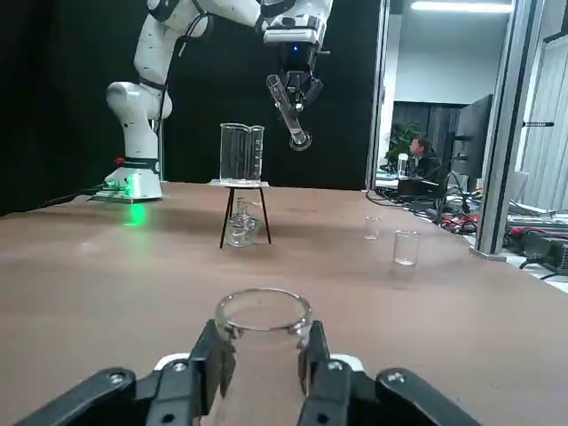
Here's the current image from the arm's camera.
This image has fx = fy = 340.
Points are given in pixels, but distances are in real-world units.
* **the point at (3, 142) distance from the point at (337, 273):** 89.9 cm
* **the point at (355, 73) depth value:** 175.5 cm
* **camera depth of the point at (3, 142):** 86.9 cm
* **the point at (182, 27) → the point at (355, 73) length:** 100.2 cm
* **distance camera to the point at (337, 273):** 59.4 cm
